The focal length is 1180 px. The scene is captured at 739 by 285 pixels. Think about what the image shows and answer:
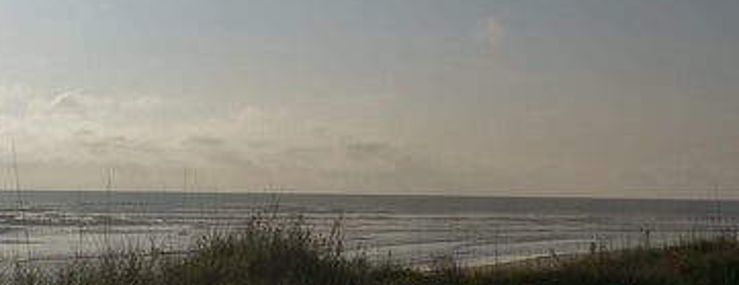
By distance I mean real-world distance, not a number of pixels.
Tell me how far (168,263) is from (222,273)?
77 centimetres

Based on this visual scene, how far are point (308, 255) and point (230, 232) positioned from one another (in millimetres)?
1343

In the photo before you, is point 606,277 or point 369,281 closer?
point 369,281

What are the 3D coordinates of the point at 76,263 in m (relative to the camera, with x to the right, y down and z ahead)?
(-2.86, 1.18, 11.54)

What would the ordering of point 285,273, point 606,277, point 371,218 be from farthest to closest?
point 371,218
point 606,277
point 285,273

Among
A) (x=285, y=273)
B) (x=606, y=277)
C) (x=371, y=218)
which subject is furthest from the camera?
(x=371, y=218)

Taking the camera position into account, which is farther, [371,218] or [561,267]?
[371,218]

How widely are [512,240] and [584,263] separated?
2682 cm

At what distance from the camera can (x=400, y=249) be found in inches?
1399

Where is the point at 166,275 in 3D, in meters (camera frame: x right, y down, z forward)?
(-1.85, 1.21, 10.75)

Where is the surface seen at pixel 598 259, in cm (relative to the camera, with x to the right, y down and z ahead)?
(346, 176, 1777)

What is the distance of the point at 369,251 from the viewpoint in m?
34.3

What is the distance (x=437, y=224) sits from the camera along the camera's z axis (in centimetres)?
6223

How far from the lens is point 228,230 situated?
510 inches

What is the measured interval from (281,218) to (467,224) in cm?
5076

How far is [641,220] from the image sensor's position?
3014 inches

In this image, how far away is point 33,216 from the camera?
64.2 m

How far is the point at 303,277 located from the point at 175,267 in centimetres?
124

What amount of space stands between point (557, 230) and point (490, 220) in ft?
57.2

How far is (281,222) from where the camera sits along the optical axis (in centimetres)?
1301

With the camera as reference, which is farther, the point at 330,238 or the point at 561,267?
the point at 561,267

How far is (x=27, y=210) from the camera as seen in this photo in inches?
3052

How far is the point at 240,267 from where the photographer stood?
1103cm
